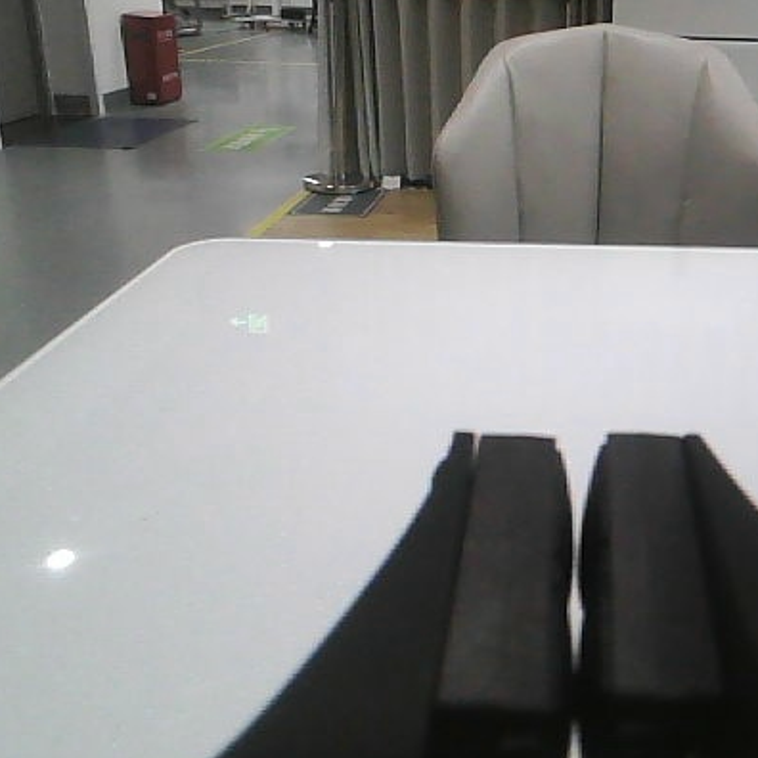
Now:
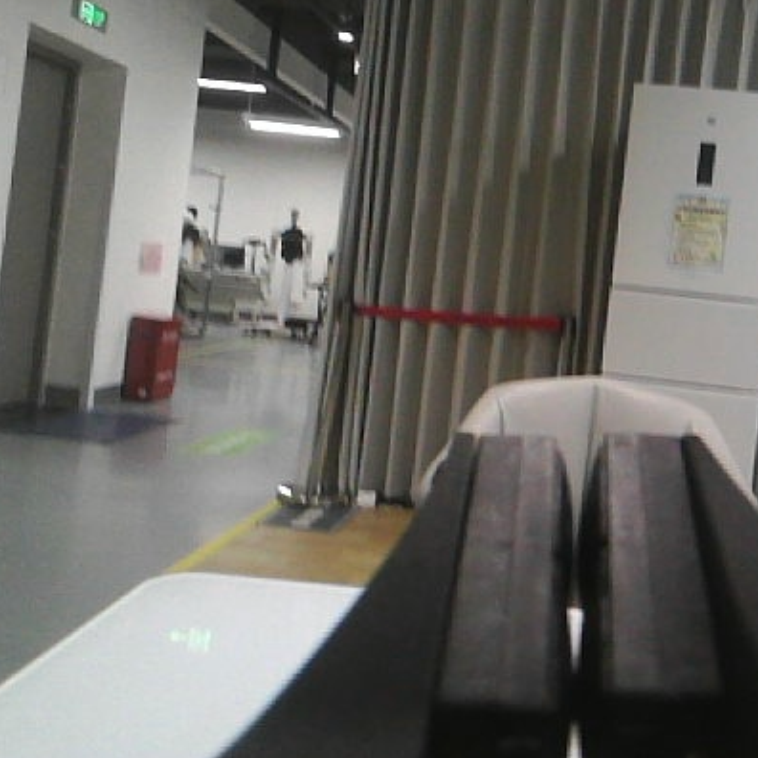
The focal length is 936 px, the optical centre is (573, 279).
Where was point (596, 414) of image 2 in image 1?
[607, 59]
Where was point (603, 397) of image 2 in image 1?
[615, 42]
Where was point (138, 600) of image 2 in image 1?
[171, 264]
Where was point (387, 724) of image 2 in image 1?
on the gripper
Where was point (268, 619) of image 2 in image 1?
[301, 272]
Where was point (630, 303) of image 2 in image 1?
out of view
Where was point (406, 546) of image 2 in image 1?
on the gripper
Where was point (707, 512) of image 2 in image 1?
on the gripper
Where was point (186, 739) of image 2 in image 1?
[236, 373]
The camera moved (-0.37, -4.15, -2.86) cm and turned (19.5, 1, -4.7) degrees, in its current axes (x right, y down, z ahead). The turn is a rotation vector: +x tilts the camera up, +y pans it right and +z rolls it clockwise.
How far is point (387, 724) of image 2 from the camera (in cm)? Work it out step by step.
Match in image 1: it moves with the camera, so can't triangulate
Estimated depth ≈ 6.5 cm
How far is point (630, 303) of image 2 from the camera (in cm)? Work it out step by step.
Match in image 1: out of view, so can't triangulate
Estimated depth ≈ 307.7 cm
